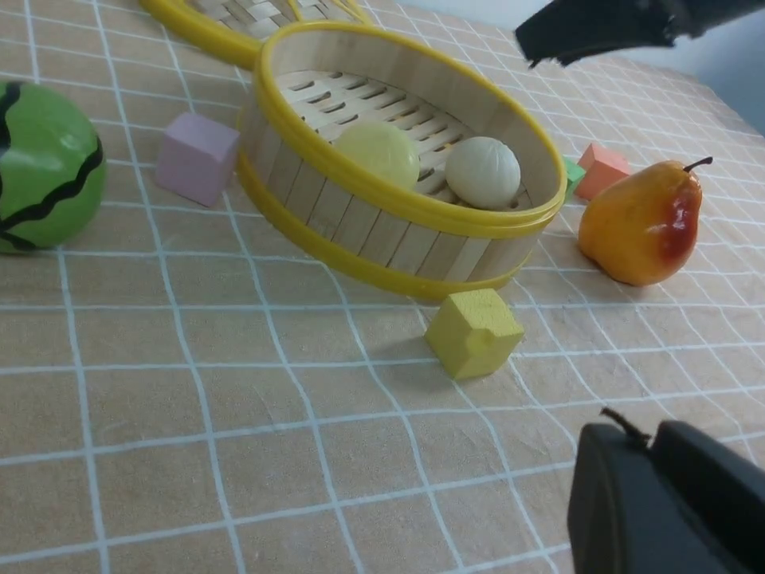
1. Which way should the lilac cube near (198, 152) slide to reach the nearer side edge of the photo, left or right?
left
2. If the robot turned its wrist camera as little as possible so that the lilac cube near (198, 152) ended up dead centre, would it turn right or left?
left
